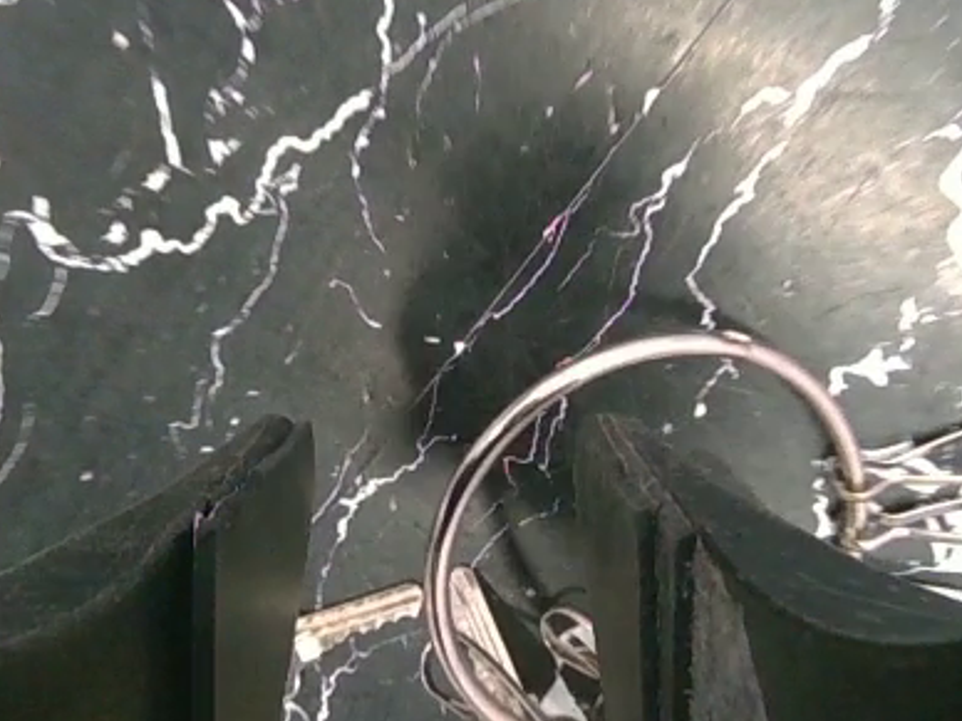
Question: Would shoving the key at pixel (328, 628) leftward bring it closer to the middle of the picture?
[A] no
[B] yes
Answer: A

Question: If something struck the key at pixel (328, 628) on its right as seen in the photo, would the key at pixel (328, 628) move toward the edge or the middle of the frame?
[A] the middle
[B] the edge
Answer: B

